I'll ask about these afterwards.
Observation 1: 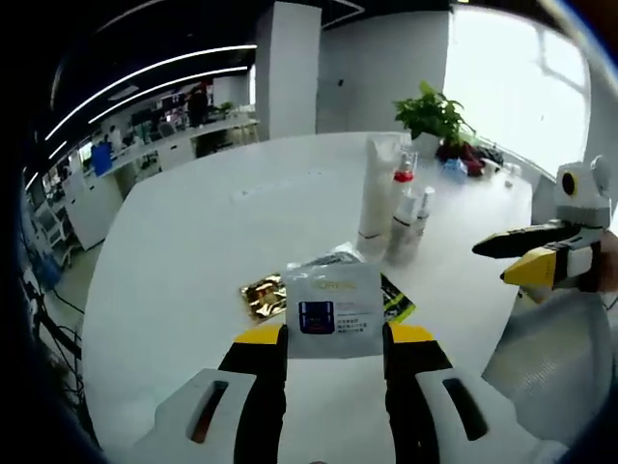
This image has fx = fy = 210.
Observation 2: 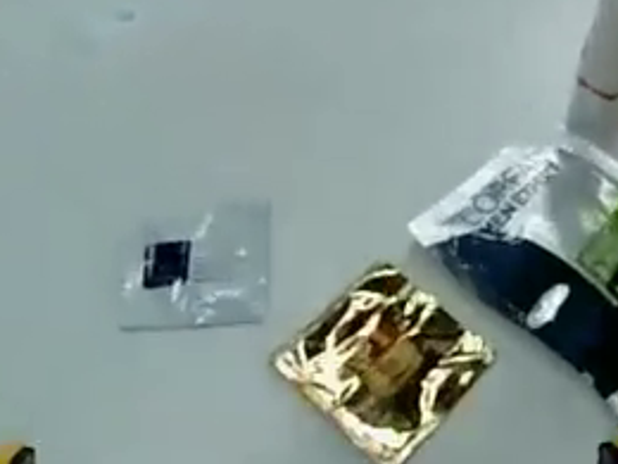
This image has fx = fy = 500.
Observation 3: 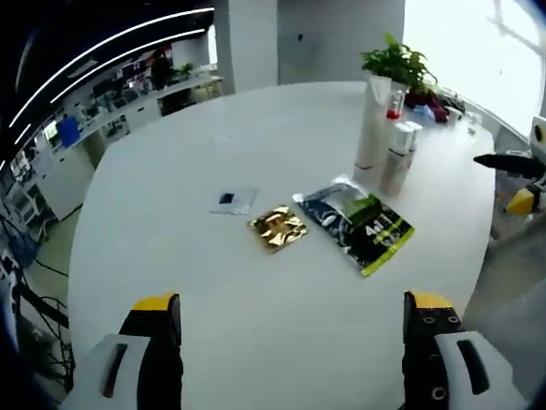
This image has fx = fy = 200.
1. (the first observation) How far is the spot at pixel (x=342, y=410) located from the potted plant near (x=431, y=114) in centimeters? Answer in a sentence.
That's roughly 104.3 cm.
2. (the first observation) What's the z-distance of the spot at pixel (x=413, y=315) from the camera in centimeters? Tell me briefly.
24.3 cm from the camera.
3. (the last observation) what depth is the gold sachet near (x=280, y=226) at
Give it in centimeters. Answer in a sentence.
I'd say 26.7 cm.
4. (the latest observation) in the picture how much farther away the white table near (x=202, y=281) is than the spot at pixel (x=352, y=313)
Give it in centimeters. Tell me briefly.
Estimated 4.2 cm.
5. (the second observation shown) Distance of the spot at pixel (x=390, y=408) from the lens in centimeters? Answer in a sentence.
I'd estimate 17.3 cm.
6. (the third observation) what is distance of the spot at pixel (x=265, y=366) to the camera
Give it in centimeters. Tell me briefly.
Looks like 14.3 cm.
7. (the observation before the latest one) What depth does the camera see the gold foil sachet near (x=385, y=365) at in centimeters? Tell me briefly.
Close to 18.3 cm.
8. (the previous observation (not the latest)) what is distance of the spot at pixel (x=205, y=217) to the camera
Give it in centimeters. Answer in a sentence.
The camera is 23.1 cm from the spot at pixel (x=205, y=217).
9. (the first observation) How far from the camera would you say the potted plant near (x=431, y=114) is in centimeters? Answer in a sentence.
I'd estimate 72.7 cm.
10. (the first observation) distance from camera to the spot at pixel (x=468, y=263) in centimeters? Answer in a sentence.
Its depth is about 31.9 cm.
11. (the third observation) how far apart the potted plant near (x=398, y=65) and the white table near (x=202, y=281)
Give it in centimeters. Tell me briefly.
106.4 cm
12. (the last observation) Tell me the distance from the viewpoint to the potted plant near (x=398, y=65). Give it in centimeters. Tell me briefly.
Roughly 60.2 cm from the viewpoint.
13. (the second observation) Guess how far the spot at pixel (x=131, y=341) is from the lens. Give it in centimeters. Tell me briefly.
Somewhere near 19.7 cm.
